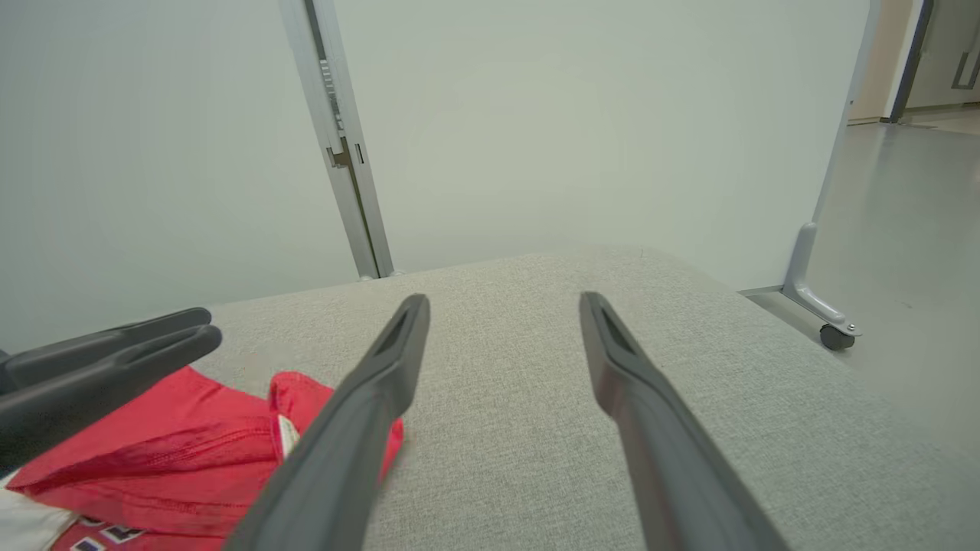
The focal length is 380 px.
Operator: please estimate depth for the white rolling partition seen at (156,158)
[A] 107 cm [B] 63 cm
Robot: B
